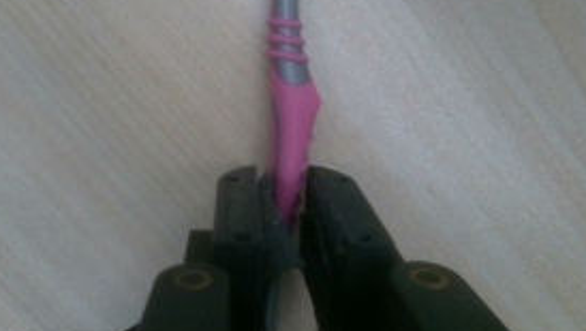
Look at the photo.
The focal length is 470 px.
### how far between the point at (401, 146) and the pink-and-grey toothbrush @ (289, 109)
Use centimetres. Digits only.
3.6

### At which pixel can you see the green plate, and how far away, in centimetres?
Not in this picture.

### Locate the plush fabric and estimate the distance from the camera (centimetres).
Not in the image.

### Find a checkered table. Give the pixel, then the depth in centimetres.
Checkered table not found.

